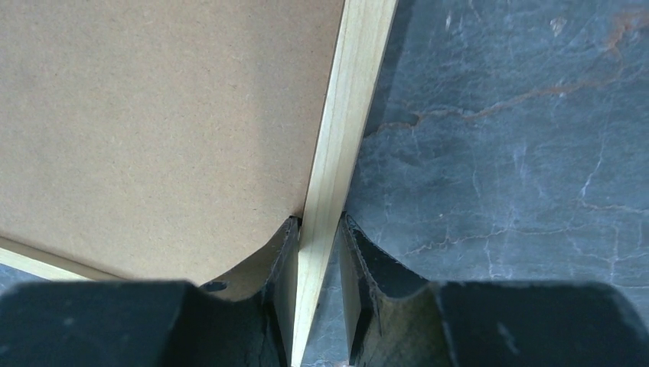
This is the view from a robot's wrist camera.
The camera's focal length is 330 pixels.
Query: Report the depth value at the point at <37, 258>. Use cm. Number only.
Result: 21.5
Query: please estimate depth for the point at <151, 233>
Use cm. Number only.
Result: 18.4
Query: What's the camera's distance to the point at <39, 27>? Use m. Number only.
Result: 0.142
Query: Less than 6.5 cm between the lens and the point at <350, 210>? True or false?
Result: false
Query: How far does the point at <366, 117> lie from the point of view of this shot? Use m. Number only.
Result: 0.124
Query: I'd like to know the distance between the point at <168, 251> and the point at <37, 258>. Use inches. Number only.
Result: 4.1
